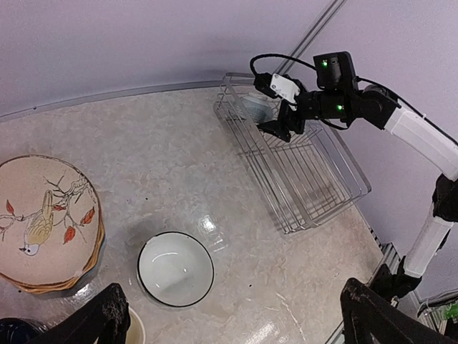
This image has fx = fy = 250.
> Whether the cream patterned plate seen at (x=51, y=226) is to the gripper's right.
No
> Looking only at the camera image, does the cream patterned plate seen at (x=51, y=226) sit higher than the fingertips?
Yes.
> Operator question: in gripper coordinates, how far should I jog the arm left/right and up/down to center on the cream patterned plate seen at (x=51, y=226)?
It's 25.0 cm to the left and 10.7 cm down.
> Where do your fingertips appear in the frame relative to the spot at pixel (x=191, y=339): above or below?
The fingertips appear above the spot at pixel (x=191, y=339) in the frame.
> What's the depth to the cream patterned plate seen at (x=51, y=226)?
Looks like 28.9 cm.
